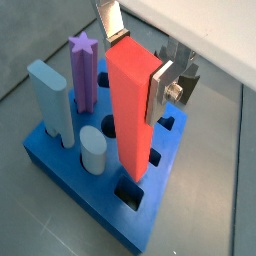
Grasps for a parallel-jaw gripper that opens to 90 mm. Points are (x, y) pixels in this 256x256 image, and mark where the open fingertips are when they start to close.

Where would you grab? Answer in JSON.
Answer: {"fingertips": [[74, 173], [110, 137]]}

